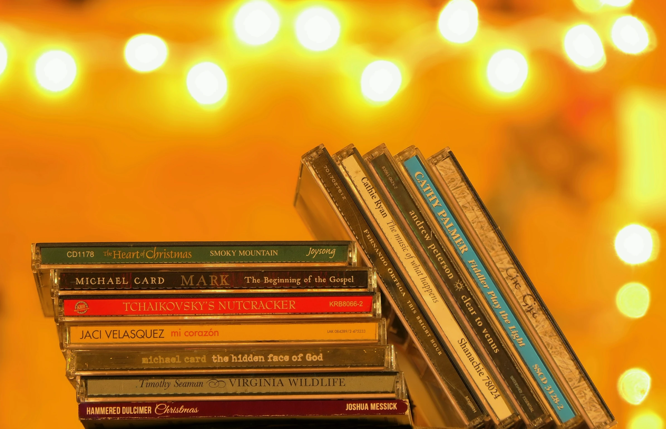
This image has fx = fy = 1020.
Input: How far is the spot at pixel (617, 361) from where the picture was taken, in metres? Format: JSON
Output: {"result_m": 0.498}
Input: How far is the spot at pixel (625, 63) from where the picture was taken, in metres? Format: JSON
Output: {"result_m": 0.555}
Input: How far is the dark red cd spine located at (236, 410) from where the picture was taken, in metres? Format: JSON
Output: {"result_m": 0.382}
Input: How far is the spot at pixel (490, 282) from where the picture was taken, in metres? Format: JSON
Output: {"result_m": 0.423}
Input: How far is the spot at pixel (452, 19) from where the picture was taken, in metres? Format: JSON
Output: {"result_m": 0.560}
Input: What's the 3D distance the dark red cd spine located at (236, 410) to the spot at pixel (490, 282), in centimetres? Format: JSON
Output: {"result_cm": 11.9}
